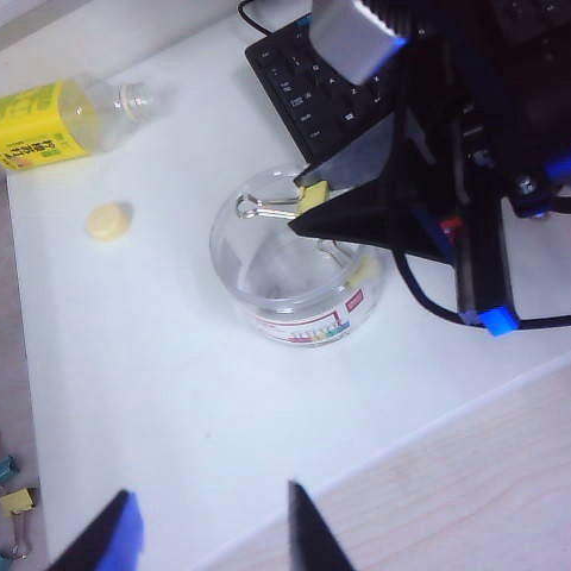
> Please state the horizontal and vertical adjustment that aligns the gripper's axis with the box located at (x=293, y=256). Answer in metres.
right: 0.026, then down: 0.090
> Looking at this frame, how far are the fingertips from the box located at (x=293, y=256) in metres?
0.303
